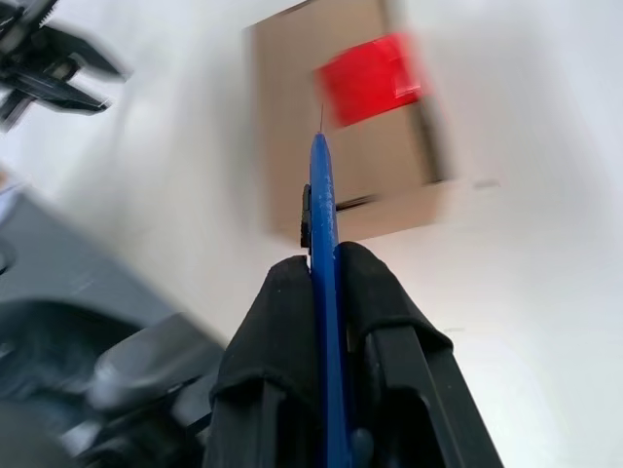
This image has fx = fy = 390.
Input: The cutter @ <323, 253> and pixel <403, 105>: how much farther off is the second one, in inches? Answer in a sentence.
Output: Depth difference is 4.9 inches.
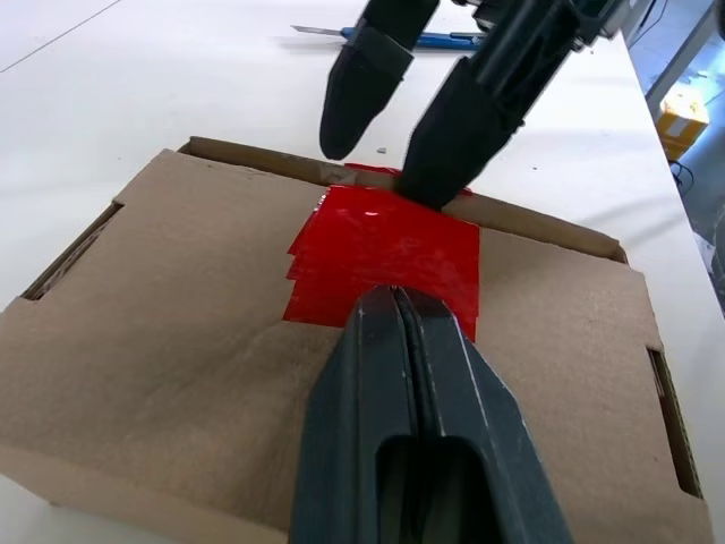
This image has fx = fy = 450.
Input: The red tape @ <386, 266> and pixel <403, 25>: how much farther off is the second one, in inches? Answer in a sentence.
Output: Depth difference is 2.3 inches.
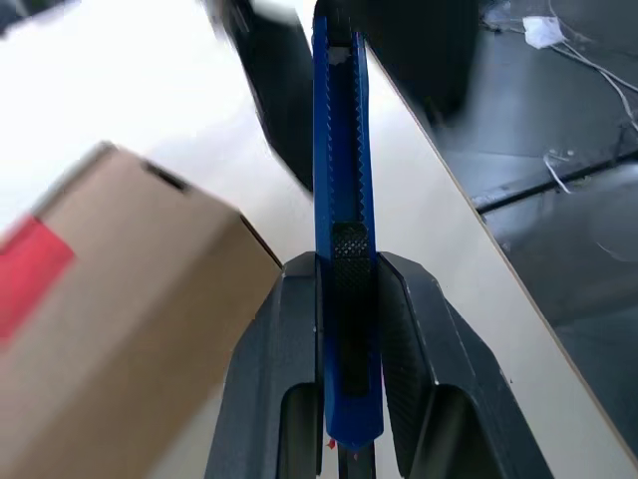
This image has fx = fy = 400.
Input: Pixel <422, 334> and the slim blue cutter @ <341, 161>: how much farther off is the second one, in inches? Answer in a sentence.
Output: Depth difference is 1.5 inches.
